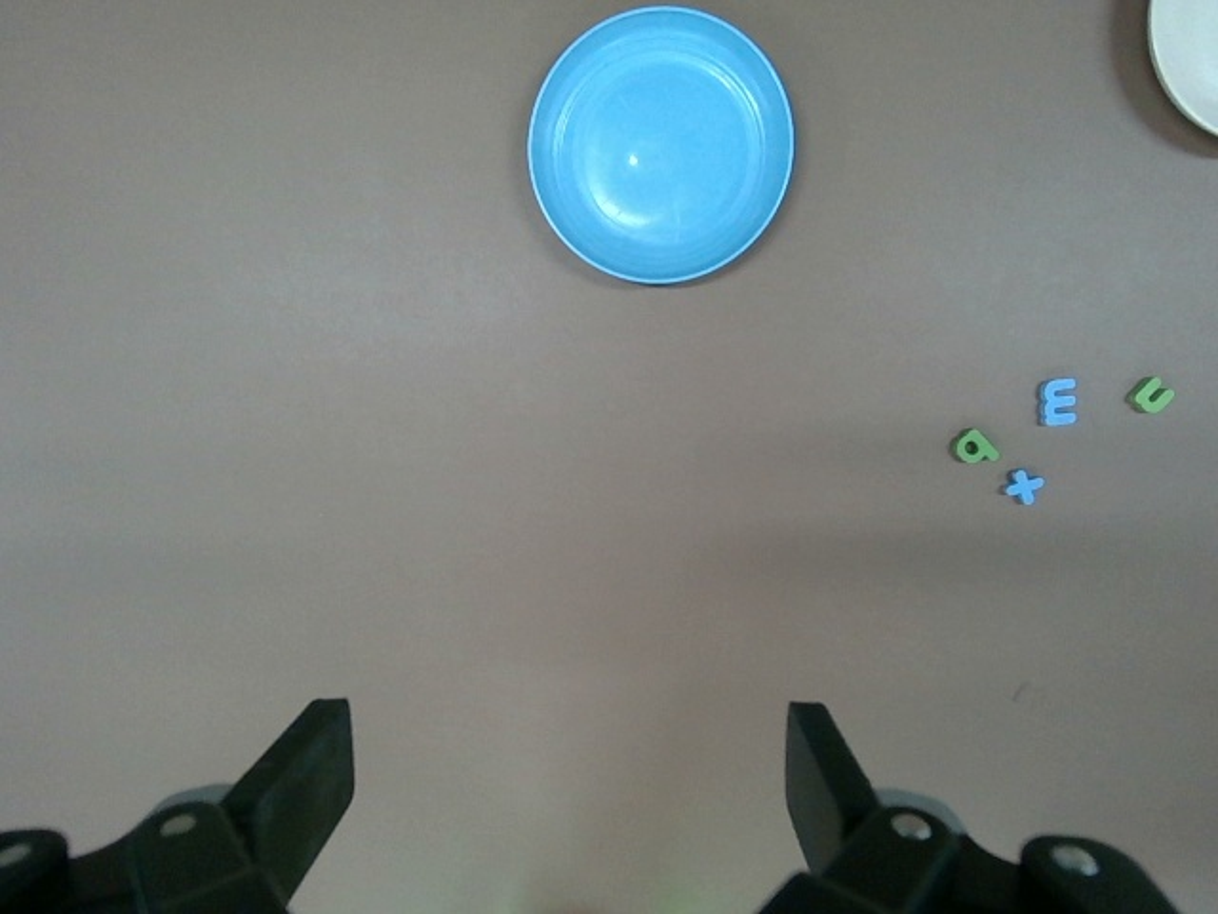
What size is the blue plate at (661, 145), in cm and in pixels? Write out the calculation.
Physical size ≈ 20.0 cm
Edges: (564, 242), (758, 48)
Size in the image = sqrt((758 - 564)^2 + (242 - 48)^2) = 274 px
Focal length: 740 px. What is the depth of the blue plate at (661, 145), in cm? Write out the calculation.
Distance from the camera = focal length * physical size / size in the image = 740 * 20.0 / 274 = 54.0 cm
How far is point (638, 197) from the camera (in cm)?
57.8
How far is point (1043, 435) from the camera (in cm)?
59.4
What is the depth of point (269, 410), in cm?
62.4
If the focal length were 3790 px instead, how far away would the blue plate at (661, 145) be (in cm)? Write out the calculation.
Distance from the camera = focal length * physical size / size in the image = 3790 * 20.0 / 274 = 276.6 cm
